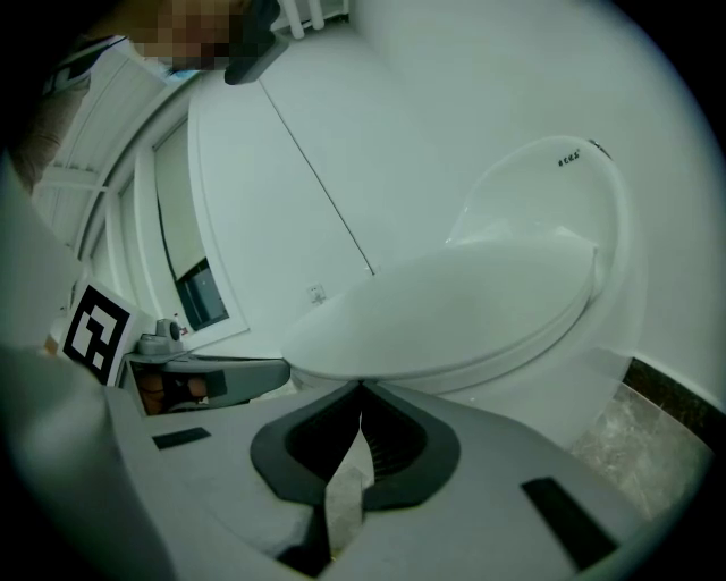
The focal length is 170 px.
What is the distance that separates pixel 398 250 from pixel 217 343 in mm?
1439

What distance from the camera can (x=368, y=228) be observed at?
88.3 centimetres

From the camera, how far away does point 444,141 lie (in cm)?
72.3

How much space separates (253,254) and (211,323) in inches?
26.96

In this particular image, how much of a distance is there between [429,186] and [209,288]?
72.99 inches

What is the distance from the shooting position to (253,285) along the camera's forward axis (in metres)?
0.950

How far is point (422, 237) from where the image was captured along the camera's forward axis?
887 mm

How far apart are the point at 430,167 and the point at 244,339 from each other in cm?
160.2

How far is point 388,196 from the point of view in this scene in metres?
0.849

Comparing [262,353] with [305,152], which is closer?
[305,152]

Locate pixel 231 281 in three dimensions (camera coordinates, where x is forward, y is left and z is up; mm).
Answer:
(947, 841, 54)

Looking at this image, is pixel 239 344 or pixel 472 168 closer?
pixel 472 168

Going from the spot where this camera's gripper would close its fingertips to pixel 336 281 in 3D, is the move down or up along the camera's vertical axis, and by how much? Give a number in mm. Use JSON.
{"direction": "up", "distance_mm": 99}

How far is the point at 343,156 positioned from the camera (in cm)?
80.8

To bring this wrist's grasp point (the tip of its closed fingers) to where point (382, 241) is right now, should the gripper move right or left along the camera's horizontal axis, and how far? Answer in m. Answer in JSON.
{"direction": "right", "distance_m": 0.117}

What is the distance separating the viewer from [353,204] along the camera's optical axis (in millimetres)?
860

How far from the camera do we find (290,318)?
3.218 ft

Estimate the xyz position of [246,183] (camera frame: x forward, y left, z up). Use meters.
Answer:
(0.833, 0.713, 0.661)

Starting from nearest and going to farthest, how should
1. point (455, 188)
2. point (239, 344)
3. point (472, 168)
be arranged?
point (472, 168) < point (455, 188) < point (239, 344)

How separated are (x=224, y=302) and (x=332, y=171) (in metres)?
1.076

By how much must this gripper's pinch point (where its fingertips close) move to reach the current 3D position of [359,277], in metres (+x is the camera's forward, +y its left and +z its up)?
(0.824, 0.011, 0.124)

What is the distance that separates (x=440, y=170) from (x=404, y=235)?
45.2 centimetres

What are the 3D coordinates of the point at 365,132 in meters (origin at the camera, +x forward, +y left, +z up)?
(0.777, -0.020, 0.912)

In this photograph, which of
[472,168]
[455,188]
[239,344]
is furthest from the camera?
[239,344]

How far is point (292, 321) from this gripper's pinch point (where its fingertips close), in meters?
0.982

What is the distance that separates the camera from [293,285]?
94.5cm
